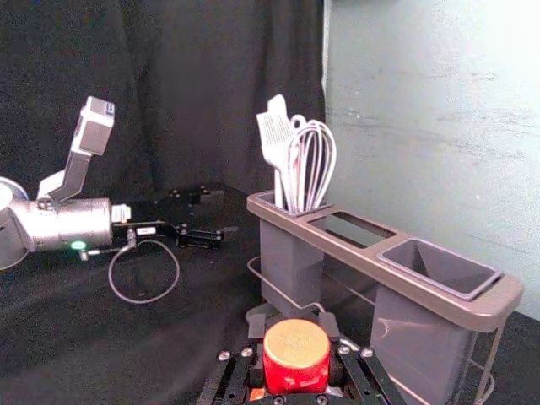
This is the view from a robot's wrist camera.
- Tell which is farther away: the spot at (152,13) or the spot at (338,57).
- The spot at (338,57).
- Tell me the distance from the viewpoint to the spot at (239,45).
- 82.5cm.
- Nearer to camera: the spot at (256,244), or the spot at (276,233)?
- The spot at (276,233).
